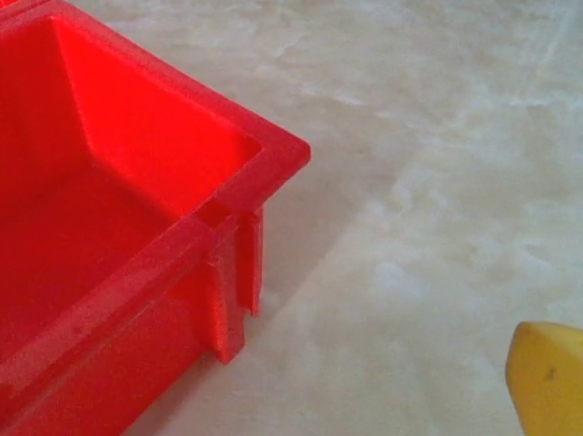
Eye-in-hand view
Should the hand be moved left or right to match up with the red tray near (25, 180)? The red tray near (25, 180)? left.
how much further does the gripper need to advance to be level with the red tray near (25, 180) Close to 12.3cm.
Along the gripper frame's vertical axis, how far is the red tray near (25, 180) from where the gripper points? Move the gripper 3.4cm down.
